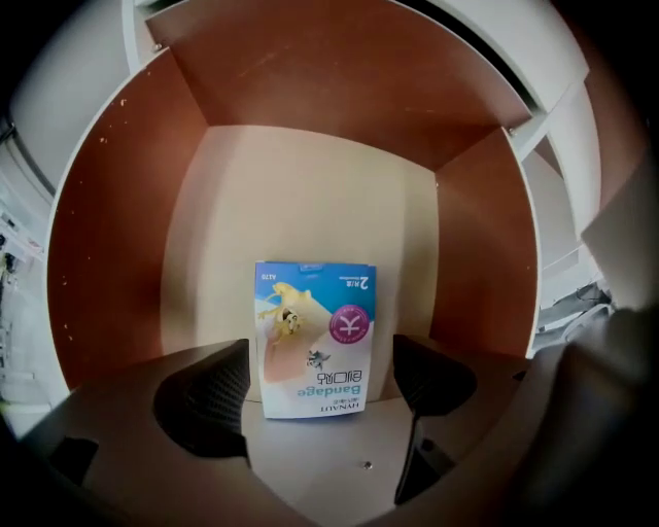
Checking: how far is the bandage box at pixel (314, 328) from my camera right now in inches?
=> 3.4 in
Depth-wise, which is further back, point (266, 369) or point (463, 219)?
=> point (463, 219)
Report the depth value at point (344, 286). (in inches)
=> 3.8 in
